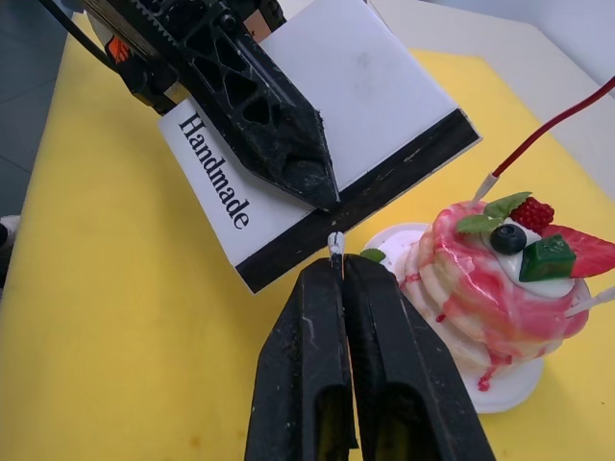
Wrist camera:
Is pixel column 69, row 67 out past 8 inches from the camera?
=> yes
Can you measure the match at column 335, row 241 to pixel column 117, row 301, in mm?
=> 132 millimetres
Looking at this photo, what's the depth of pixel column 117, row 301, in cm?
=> 18.7 centimetres
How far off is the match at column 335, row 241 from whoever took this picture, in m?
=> 0.111 metres
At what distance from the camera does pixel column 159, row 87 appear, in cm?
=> 13.2 centimetres
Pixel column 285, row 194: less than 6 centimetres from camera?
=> no
